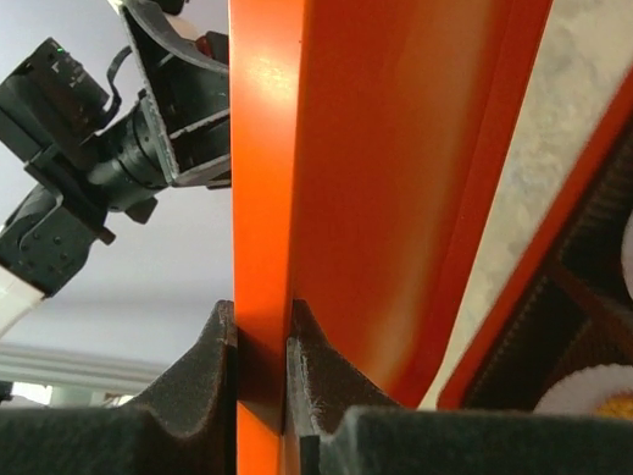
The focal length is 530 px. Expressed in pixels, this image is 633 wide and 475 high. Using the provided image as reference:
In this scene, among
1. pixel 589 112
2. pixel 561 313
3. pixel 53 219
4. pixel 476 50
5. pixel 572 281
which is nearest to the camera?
pixel 476 50

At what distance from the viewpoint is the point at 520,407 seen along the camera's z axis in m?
0.32

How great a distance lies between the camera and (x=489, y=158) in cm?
24.5

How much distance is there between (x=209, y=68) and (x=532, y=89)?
22.8cm

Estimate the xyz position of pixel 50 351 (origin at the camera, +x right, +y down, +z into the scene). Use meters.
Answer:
(-0.435, 0.185, 0.823)

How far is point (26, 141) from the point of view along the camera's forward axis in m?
0.33

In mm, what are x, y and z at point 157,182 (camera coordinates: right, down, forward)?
(-104, -36, 340)

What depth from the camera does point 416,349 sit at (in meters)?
0.27

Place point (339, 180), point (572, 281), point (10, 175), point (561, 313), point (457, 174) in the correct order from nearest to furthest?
1. point (339, 180)
2. point (457, 174)
3. point (572, 281)
4. point (561, 313)
5. point (10, 175)

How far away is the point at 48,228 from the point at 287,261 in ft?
1.01

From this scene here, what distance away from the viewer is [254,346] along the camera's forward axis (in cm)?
10.7

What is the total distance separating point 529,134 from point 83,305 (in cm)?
66.0

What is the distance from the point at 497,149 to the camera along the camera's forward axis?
24.5cm

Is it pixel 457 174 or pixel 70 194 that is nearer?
pixel 457 174

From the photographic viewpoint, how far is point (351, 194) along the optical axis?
15.7 centimetres

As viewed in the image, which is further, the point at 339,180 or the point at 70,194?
the point at 70,194

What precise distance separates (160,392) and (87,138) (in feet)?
0.99

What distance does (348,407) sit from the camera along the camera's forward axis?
7.7cm

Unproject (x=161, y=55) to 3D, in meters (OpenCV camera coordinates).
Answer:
(-0.081, -0.095, 0.272)

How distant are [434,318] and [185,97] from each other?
0.17 m

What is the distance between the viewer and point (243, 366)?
0.09 m

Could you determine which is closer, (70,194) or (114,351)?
(70,194)

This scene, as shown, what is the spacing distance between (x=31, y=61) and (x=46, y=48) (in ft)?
0.05
